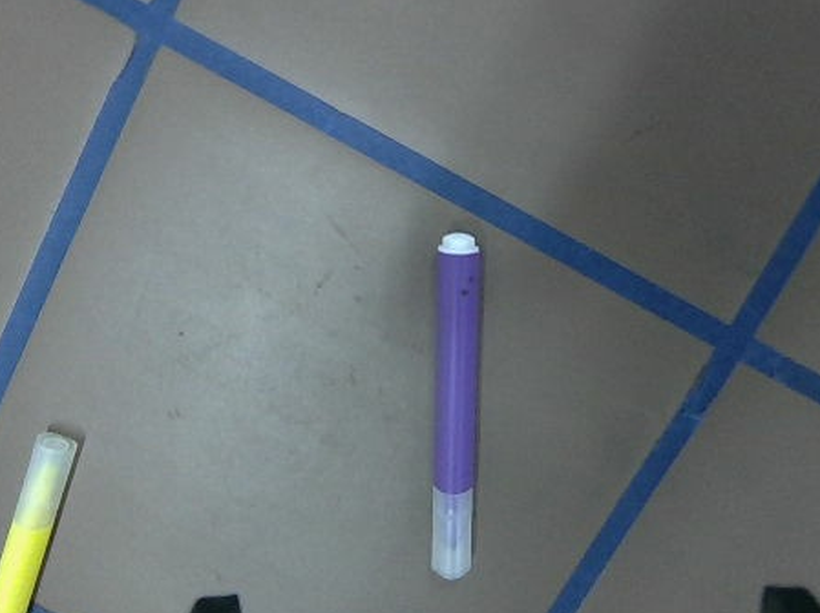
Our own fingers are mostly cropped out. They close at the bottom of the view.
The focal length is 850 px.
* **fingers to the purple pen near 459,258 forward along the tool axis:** 151mm
